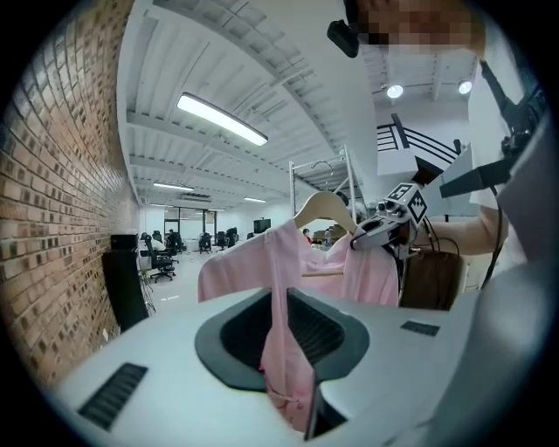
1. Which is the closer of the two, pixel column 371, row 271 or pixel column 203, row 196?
Pixel column 371, row 271
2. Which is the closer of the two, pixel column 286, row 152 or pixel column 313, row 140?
Pixel column 313, row 140
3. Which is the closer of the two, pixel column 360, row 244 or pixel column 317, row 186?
Pixel column 360, row 244
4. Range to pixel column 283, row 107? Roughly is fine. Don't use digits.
One hundred seventy-one centimetres
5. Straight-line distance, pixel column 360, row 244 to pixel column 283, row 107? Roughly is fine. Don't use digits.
Two hundred thirty-six centimetres
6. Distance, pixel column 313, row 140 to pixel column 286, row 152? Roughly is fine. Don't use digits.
Seventy-five centimetres
